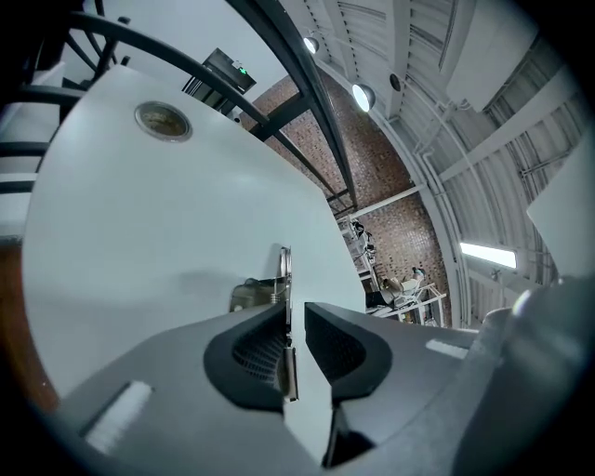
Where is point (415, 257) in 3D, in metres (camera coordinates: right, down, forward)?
(2.686, 0.508, 2.596)

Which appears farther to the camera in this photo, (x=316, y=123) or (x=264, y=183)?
(x=316, y=123)

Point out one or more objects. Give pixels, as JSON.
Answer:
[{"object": "clip", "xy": [284, 278]}]

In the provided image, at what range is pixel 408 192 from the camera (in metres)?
2.483

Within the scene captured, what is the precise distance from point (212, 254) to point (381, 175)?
3.696 m

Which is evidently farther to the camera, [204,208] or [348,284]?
[348,284]

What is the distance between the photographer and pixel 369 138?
285.2 cm

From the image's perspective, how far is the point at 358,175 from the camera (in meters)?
3.053

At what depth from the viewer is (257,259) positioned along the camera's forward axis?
16.4cm

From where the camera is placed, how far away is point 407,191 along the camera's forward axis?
2487 millimetres

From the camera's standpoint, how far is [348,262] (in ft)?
1.916

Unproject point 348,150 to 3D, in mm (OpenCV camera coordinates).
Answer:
(1308, -2157, 3097)

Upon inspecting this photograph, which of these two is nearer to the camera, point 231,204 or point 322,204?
point 231,204

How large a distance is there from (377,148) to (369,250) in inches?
105.23

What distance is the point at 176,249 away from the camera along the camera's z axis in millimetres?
90

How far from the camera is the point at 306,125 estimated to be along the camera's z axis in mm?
3487

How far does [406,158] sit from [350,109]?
2.070 metres

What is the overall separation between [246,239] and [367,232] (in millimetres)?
2238
